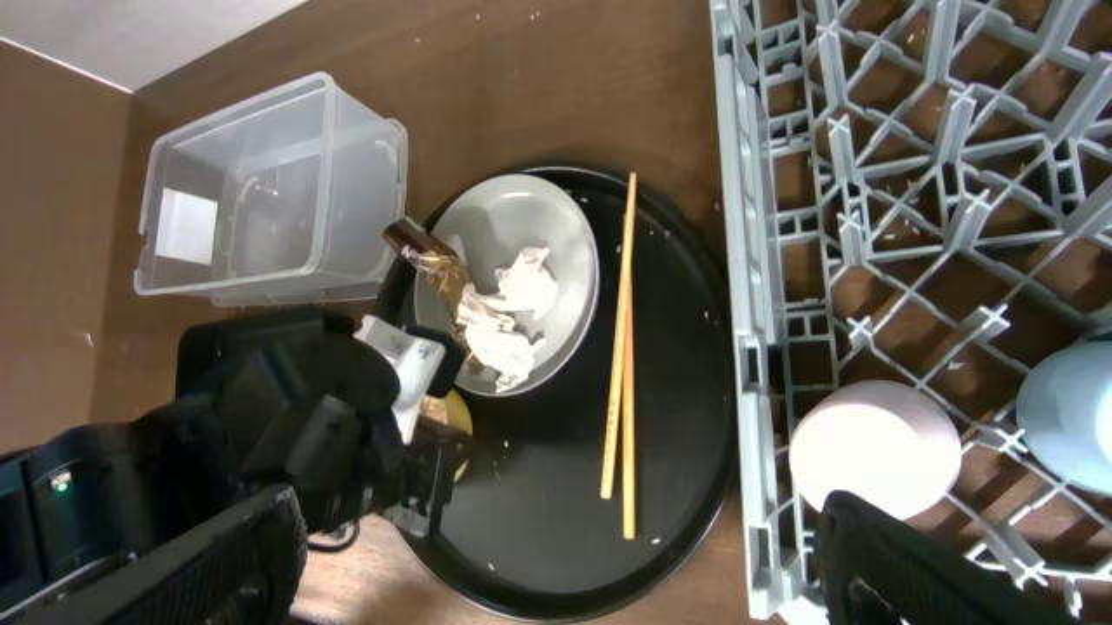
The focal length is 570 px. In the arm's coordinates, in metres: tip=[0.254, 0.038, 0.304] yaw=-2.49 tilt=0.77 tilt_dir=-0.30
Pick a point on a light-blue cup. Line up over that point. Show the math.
Light-blue cup: pixel (1064, 401)
Where the gripper would land: (767, 448)
Gap right in the picture: about 0.121 m
Gap up in the picture: about 0.022 m
Picture right, in the arm's axes = (cos(yaw), sin(yaw)) = (cos(-2.49), sin(-2.49)) = (-0.795, -0.606)
Picture up, in the arm's axes = (-sin(yaw), cos(yaw)) = (0.606, -0.795)
Move = gap right * picture right + gap up * picture up = 0.121 * (-0.795, -0.606) + 0.022 * (0.606, -0.795) = (-0.083, -0.091) m
Target = tip + move = (0.254, 0.038) + (-0.083, -0.091) = (0.171, -0.053) m
Length of the move = sqrt((-0.083)^2 + (-0.091)^2) = 0.123 m
Lined up before moving (within 0.02 m)? 0.123 >= 0.02, so no
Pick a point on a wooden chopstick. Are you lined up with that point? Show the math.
Wooden chopstick: pixel (631, 198)
Where the gripper would land: (767, 448)
Gap right in the picture: about -0.096 m
Gap up in the picture: about 0.173 m
Picture right, in the arm's axes = (cos(yaw), sin(yaw)) = (cos(-2.49), sin(-2.49)) = (-0.795, -0.606)
Picture up, in the arm's axes = (-sin(yaw), cos(yaw)) = (0.606, -0.795)
Move = gap right * picture right + gap up * picture up = -0.096 * (-0.795, -0.606) + 0.173 * (0.606, -0.795) = (0.181, -0.079) m
Target = tip + move = (0.254, 0.038) + (0.181, -0.079) = (0.435, -0.041) m
Length of the move = sqrt(0.181^2 + (-0.079)^2) = 0.197 m
Lined up (within 0.02 m)? 0.197 >= 0.02, so no
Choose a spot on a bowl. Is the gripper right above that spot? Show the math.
Bowl: pixel (515, 214)
Where the gripper would land: (767, 448)
Gap right in the picture: about -0.212 m
Gap up in the picture: about 0.187 m
Picture right, in the arm's axes = (cos(yaw), sin(yaw)) = (cos(-2.49), sin(-2.49)) = (-0.795, -0.606)
Picture up, in the arm's axes = (-sin(yaw), cos(yaw)) = (0.606, -0.795)
Move = gap right * picture right + gap up * picture up = -0.212 * (-0.795, -0.606) + 0.187 * (0.606, -0.795) = (0.282, -0.020) m
Target = tip + move = (0.254, 0.038) + (0.282, -0.020) = (0.536, 0.018) m
Length of the move = sqrt(0.282^2 + (-0.020)^2) = 0.283 m
Lined up (within 0.02 m)? 0.283 >= 0.02, so no
